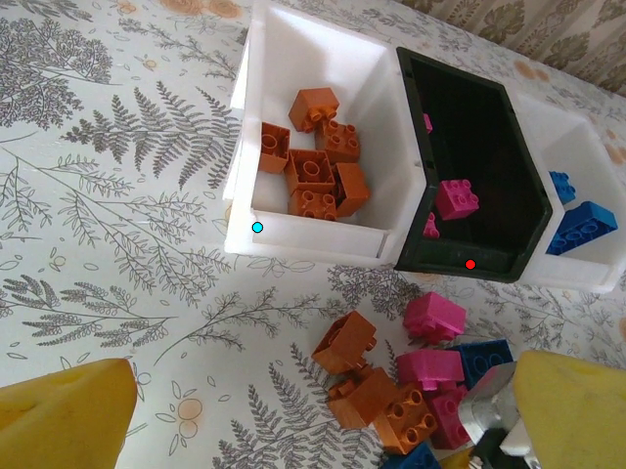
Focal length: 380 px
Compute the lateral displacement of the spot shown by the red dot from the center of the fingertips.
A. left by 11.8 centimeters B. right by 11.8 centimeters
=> B
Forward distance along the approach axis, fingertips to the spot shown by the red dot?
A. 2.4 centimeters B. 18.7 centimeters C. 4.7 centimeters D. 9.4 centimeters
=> B
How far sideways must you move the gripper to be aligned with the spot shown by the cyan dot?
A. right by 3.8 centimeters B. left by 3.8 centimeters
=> B
